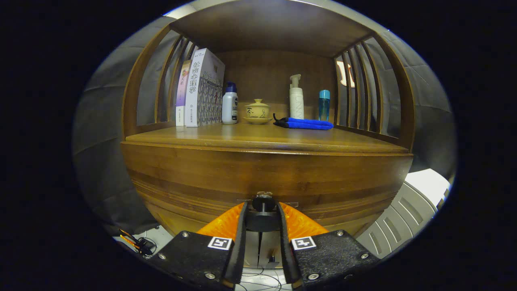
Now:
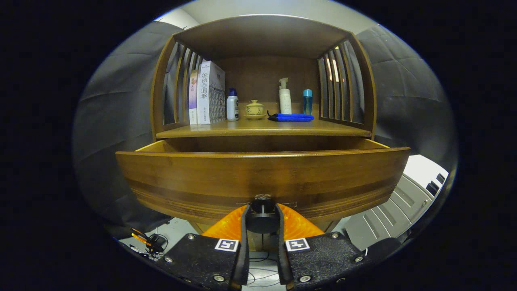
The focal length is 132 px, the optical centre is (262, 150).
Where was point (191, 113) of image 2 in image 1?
[178, 111]
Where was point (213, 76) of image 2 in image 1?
[208, 66]
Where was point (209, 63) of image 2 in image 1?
[204, 51]
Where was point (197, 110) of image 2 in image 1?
[185, 108]
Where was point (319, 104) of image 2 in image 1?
[336, 109]
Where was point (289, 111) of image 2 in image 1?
[301, 116]
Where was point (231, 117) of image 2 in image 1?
[226, 119]
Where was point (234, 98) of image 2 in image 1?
[232, 94]
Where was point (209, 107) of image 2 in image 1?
[198, 104]
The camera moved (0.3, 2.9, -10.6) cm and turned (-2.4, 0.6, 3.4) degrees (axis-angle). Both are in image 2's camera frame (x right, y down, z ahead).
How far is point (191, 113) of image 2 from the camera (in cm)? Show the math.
Match in image 1: (178, 111)
Lens distortion: too large to triangulate
Depth by eye ≈ 39.7 cm
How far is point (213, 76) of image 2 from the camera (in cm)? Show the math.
Match in image 1: (208, 66)
Lens distortion: too large to triangulate
Depth by eye ≈ 35.5 cm
